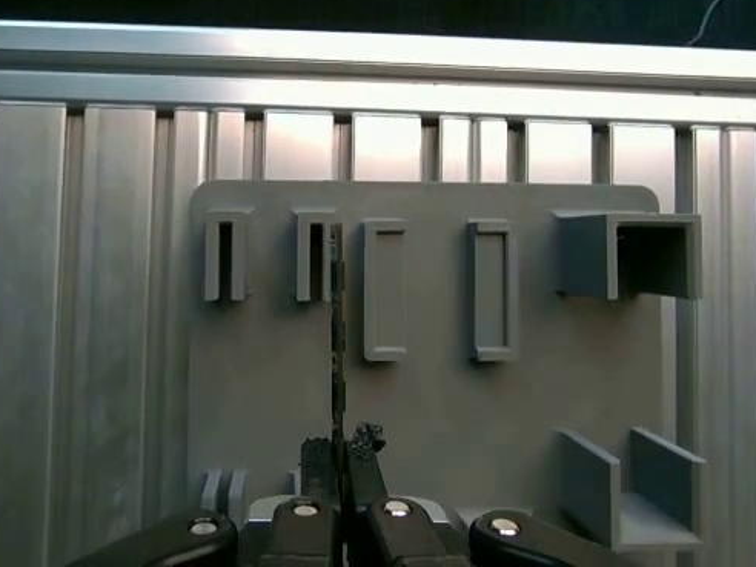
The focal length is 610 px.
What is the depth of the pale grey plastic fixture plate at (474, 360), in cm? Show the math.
Actual size ≈ 20.4 cm
Opposite edges: (190, 361), (660, 368)
Size in pixels = √((660 − 190)² + (368 − 361)²) = 470 px
Depth = focal length × actual size / size in pixels = 610 × 20.4 / 470 = 26.5 cm
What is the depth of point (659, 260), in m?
0.246
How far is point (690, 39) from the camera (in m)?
1.103
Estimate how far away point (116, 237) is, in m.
0.264
